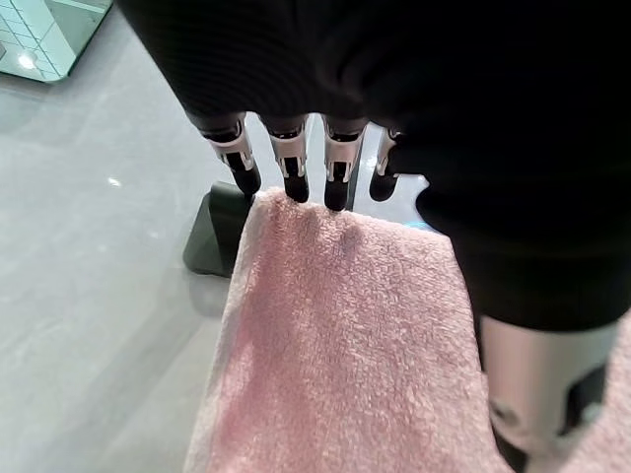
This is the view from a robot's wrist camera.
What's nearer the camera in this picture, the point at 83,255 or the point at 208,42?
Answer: the point at 208,42
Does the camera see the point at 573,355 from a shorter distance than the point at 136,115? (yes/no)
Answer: yes
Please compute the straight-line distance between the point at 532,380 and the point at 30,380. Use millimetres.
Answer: about 272 millimeters
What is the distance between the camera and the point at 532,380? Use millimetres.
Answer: about 75 millimeters
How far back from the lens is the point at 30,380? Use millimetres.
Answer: about 197 millimeters
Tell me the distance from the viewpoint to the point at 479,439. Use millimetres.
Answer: about 181 millimeters
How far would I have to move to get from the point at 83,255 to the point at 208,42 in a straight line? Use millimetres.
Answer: about 227 millimeters
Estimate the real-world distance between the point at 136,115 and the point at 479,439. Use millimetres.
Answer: about 364 millimeters
